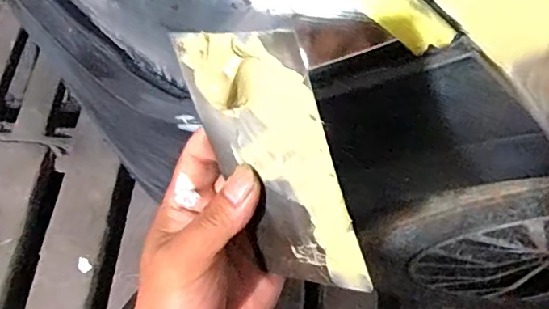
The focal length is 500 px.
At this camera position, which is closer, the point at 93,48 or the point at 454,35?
the point at 454,35

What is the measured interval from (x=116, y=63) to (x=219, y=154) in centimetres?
24.6

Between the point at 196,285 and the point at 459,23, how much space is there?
20.1 cm

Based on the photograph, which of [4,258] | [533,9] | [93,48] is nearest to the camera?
[533,9]

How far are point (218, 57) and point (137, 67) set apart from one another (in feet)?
0.796

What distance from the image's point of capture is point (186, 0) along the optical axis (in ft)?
1.087

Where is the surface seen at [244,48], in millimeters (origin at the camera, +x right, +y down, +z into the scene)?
(-13, -46, 218)

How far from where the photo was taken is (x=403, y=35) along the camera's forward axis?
29.4cm

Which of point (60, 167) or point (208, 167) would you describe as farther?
point (60, 167)

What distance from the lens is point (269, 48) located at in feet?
0.687

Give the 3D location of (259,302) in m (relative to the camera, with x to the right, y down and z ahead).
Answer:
(-0.008, 0.083, 0.280)

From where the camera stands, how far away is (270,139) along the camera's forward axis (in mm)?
233

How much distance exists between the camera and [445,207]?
48.4 cm

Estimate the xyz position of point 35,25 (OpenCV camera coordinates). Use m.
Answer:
(-0.261, -0.140, 0.542)

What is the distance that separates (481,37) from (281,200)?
147mm

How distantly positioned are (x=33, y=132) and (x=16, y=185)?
0.514ft

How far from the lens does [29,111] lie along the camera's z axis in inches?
43.64

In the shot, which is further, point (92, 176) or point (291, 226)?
point (92, 176)

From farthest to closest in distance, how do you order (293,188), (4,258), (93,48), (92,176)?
1. (92,176)
2. (4,258)
3. (93,48)
4. (293,188)

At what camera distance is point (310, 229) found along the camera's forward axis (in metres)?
0.244

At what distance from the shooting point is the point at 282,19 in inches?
12.14

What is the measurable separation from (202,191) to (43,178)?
88.5 centimetres

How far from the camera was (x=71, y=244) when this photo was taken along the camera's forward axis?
982 mm
